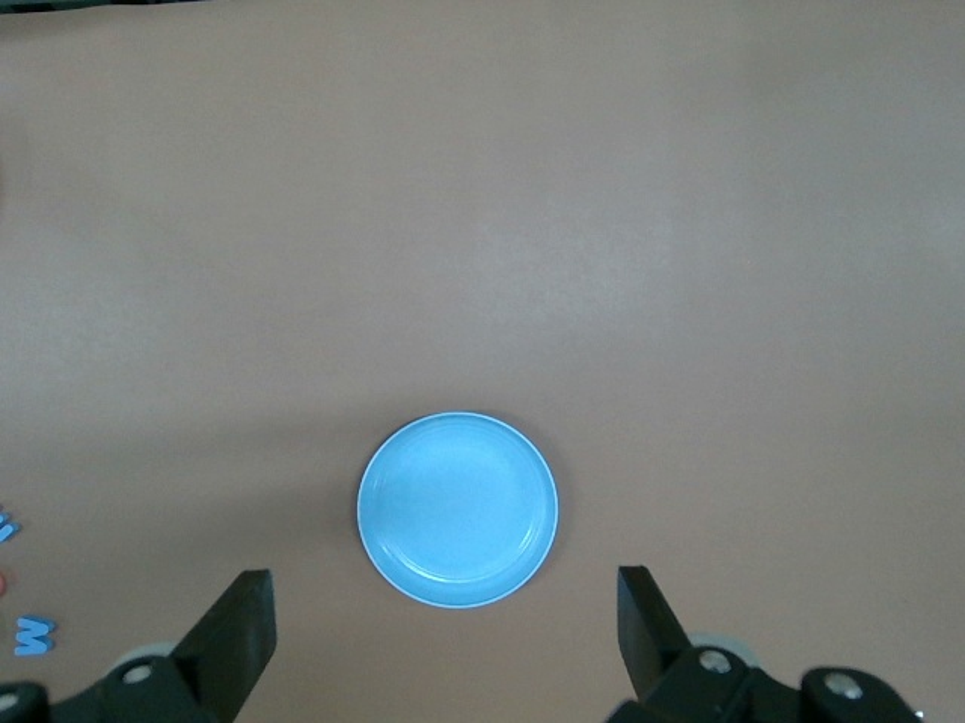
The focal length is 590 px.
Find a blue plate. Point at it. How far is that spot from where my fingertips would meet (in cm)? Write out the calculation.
Where the fingertips would meet: pixel (447, 576), depth ~ 16.4 cm
Blue plate: pixel (457, 509), depth ~ 59.2 cm
Ahead = object depth - fingertip depth = 59.2 - 16.4 = 42.8 cm
Right of the fingertips ~ -1.8 cm
Down from the fingertips ~ 8.9 cm
Distance = sqrt(ahead**2 + right**2 + down**2) = sqrt(42.8**2 + (-1.8)**2 + 8.9**2) = 43.8 cm
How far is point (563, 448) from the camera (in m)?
0.598
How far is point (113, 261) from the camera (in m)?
0.578
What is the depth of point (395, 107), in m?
0.579
